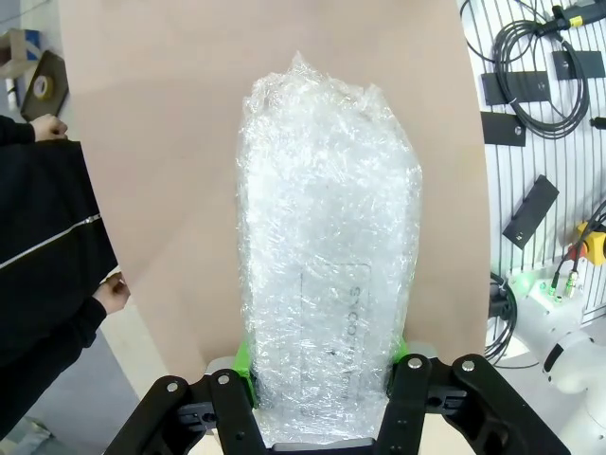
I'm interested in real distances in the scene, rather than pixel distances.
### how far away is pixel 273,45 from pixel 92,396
95.3 inches

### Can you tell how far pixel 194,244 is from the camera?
19.8 inches

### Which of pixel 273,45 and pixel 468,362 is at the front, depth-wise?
Pixel 468,362

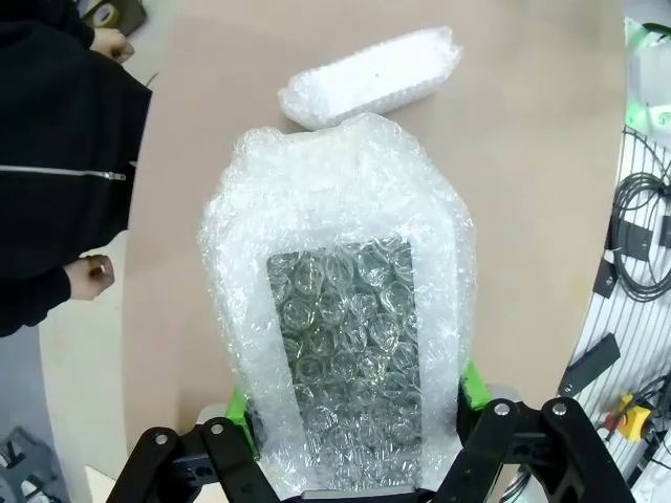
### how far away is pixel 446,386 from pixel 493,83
15.5 inches

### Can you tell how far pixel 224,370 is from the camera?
17.7 inches

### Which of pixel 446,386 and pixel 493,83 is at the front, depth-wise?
Pixel 446,386

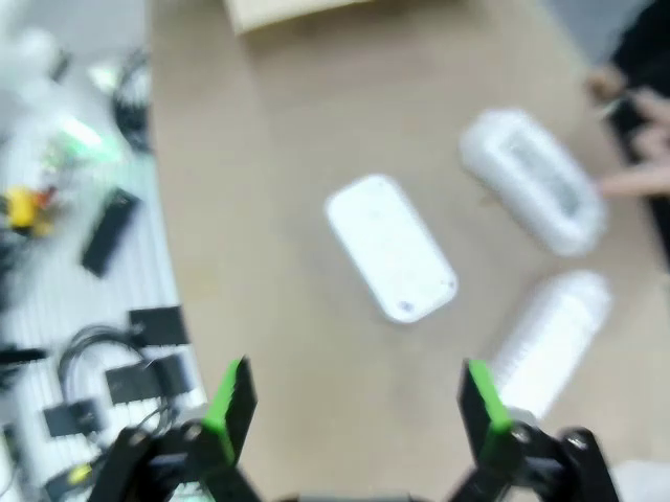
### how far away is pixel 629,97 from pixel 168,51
28.3 inches

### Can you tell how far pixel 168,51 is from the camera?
18.1 inches

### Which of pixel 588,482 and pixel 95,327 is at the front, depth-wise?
Pixel 588,482

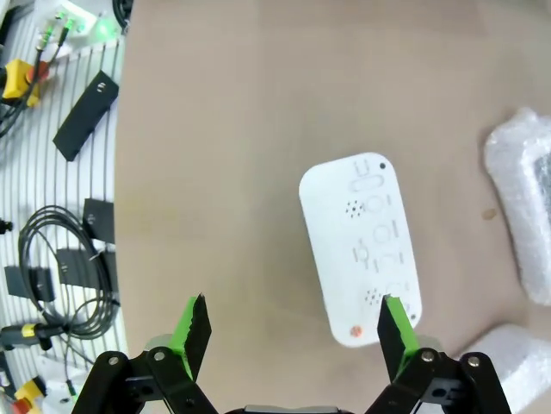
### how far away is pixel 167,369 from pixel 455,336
10.6 inches

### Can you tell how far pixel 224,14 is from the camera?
10.3 inches

